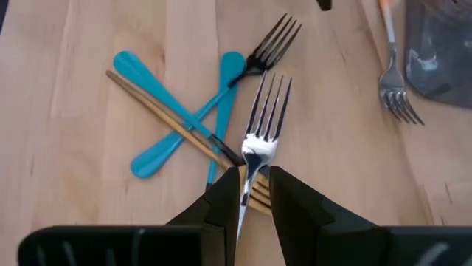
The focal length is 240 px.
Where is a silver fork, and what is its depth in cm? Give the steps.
Pixel: (259, 143)
Edges: (242, 152), (271, 160)
Apparent size = sqrt((271 - 242)^2 + (160 - 152)^2) = 30 px
Physical size: about 2.2 cm
Distance = focal length * physical size / apparent size = 240 * 2.2 / 30 = 17.6 cm
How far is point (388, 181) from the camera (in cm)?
17.4
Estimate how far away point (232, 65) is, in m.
0.199
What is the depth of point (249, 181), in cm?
16.8
